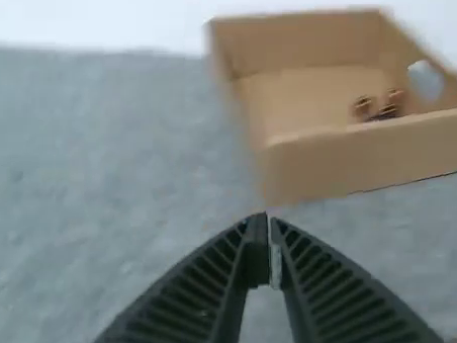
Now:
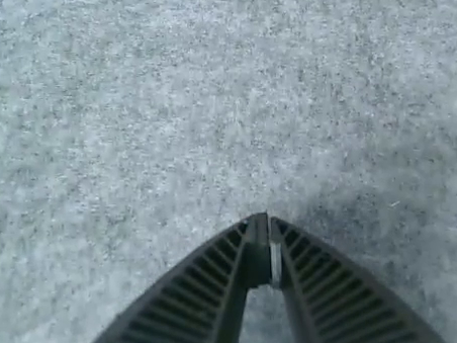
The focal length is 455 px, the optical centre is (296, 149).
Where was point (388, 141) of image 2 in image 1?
hidden
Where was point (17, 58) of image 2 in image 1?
[53, 277]
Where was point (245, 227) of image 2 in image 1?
on the gripper
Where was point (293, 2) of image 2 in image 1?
hidden
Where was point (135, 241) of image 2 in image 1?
out of view
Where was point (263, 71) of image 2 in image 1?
hidden
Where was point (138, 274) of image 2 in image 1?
out of view
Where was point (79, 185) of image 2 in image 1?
out of view
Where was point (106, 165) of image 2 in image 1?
out of view
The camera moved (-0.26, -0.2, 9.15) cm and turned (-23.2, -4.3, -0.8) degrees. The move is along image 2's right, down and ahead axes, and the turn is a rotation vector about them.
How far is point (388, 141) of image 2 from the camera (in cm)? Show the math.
In image 1: hidden, so can't triangulate
Estimated depth ≈ 19.6 cm
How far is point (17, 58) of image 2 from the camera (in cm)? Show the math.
In image 1: (53, 277)
Lens distortion: small
Without the rotation = (53, 277) rotated by (23.2, 4.3, 0.8) degrees = (101, 85)
Parallax in x = 101 - 17 = 84 px
Pixels from centre = 101 - 296 = -195 px
Depth = (focal length × move right - pixels from centre × move ahead) / parallax = (455 × (-0.26) - (-195) × 9.15) / 84 = (-118.3 - (-1784.25)) / 84 = 1665.95 / 84 = 19.8 cm
